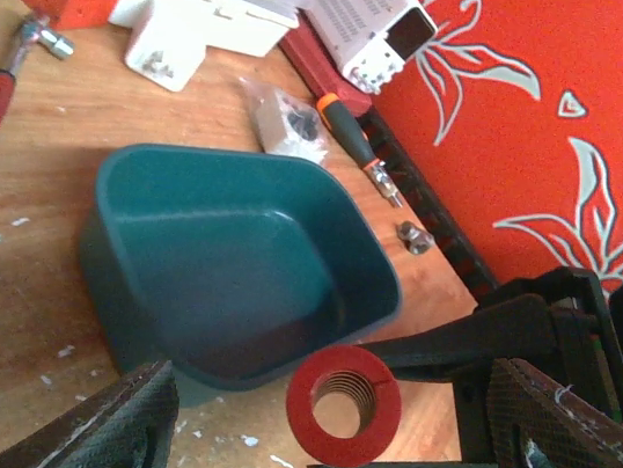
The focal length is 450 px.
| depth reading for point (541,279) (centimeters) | 18 |
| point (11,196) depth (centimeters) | 28 |
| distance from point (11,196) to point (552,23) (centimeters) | 69 |
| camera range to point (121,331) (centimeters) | 24 |
